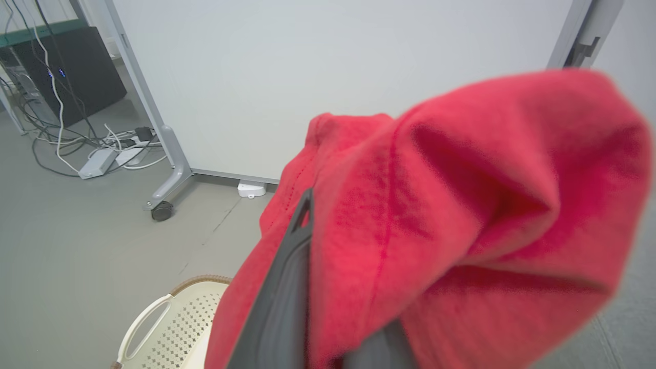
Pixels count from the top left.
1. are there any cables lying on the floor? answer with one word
yes
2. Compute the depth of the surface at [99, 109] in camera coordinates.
~159.6 cm
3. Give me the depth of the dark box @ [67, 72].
~136.1 cm
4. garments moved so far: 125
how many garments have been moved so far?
125 garments have been moved so far.
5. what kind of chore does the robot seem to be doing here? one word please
laundry
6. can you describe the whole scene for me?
a gripper is holding up a bunched red cloth in front of a white board on a wheeled stand. below it is a cream-colored basket with small holes, sitting on a grey floor. off to the left there's a dark box with a tangle of cables and a power strip near it.
